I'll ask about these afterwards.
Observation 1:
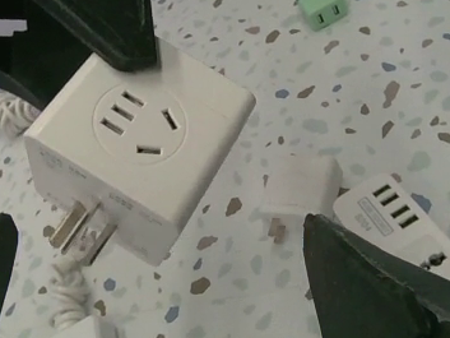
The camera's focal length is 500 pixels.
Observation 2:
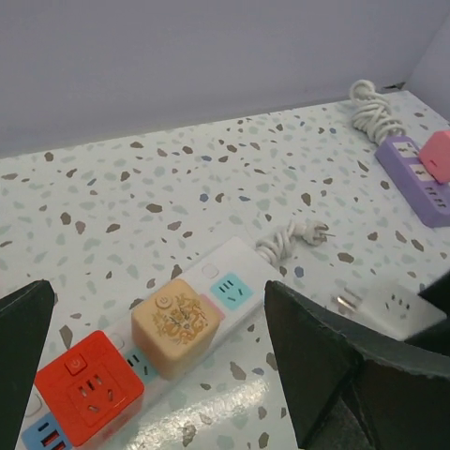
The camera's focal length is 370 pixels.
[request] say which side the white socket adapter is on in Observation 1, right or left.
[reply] left
